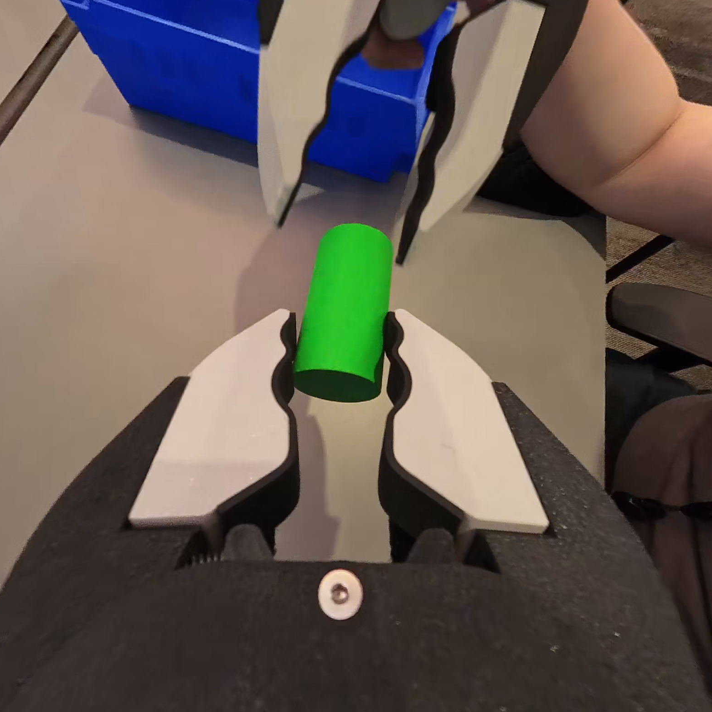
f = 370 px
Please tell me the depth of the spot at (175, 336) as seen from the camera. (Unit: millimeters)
The camera is 292mm from the spot at (175, 336).
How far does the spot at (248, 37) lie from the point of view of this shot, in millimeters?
Estimated at 376mm.
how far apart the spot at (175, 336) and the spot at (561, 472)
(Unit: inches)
~11.4in
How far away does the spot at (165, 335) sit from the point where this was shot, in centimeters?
Roughly 29.1cm from the viewpoint.
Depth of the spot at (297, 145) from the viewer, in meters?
0.123m.
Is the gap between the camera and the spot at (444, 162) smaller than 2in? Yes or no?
no
